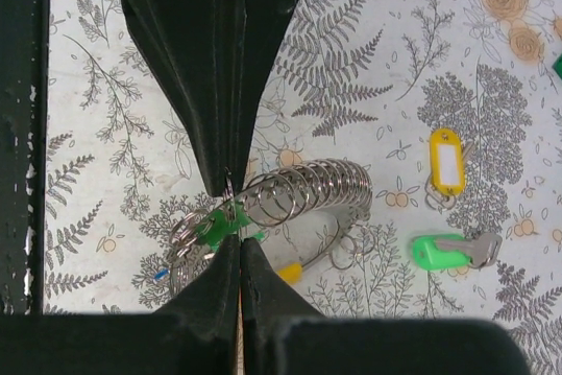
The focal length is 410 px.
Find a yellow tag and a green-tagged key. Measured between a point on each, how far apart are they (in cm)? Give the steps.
Yellow tag: at (446, 164), depth ≈ 27.7 cm
Green-tagged key: at (429, 256), depth ≈ 25.9 cm
Gap in the image plane ≈ 6.3 cm
Depth gap = 27.7 − 25.9 = 1.8 cm
Straight-line distance = √(gap in the image plane² + depth gap²) = √(6.3² + 1.8²) = 6.6 cm
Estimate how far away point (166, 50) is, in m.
0.11
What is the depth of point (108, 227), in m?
0.25
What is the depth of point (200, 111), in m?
0.13
